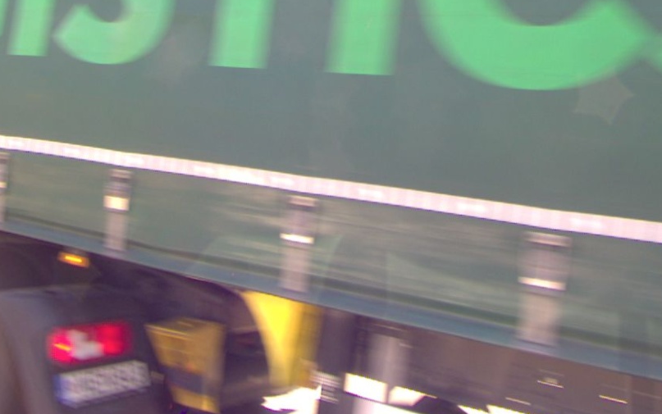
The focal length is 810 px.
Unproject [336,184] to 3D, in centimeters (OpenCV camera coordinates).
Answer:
(2, -7, 252)

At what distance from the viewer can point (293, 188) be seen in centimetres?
261

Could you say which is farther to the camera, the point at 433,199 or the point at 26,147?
the point at 26,147

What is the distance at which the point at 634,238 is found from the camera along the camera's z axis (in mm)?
2133

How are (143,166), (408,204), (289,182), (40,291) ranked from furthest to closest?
(40,291) > (143,166) > (289,182) > (408,204)

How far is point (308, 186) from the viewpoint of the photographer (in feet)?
8.47

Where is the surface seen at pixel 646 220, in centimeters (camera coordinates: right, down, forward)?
(79, 3, 211)

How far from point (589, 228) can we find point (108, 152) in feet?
5.73

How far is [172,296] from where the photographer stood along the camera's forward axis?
3.17 meters

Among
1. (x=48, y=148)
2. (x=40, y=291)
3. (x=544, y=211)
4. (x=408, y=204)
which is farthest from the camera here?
(x=40, y=291)

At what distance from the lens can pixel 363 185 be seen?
2.46m

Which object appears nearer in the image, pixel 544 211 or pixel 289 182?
pixel 544 211

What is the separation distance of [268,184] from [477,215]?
728mm

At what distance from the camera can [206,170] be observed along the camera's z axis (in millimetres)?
2792

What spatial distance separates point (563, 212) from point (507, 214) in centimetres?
14

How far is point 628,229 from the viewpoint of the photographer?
2.15 m

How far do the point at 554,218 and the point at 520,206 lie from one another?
9 cm

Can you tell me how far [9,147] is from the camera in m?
3.12

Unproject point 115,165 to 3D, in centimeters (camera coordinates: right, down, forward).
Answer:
(-81, -15, 298)

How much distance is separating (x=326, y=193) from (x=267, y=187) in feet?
0.72

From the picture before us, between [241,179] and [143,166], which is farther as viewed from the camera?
[143,166]

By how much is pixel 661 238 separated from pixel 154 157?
5.47ft

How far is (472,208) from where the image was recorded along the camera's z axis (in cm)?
227
